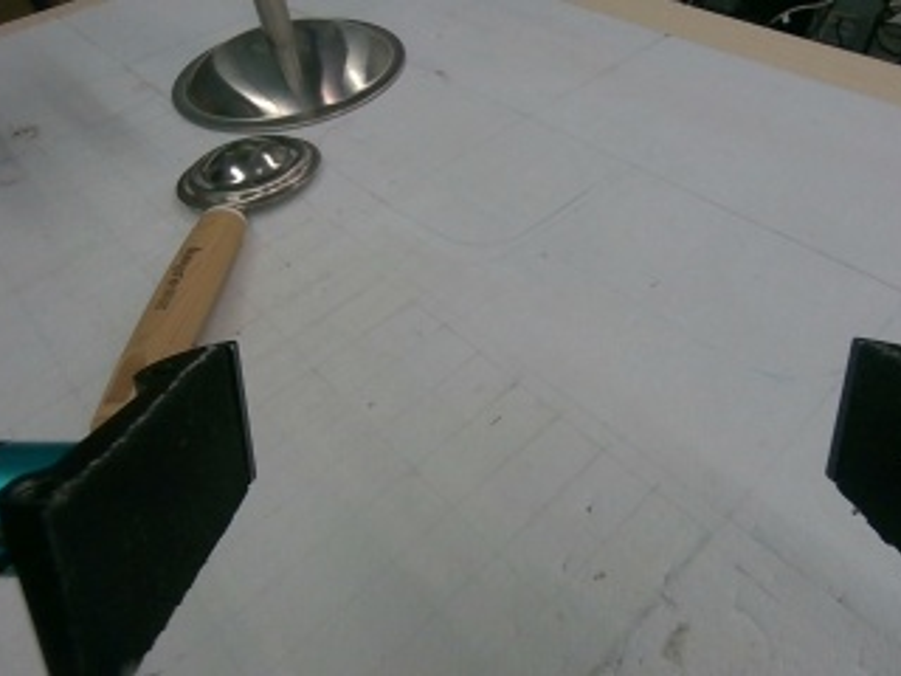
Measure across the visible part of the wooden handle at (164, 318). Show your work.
Real size ≈ 1.9 cm
Edge pixels: (147, 309), (194, 335)
Apparent size = √((194 - 147)² + (335 - 309)²) = 54 px
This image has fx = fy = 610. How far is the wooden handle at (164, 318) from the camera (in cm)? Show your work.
Distance = focal length × real size / apparent size = 610 × 1.9 / 54 = 21.5 cm
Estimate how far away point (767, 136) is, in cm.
30.3
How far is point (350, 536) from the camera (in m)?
0.183
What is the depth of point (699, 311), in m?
0.231
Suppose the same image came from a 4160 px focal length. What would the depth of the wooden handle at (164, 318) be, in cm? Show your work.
Distance = focal length × real size / apparent size = 4160 × 1.9 / 54 = 146.4 cm
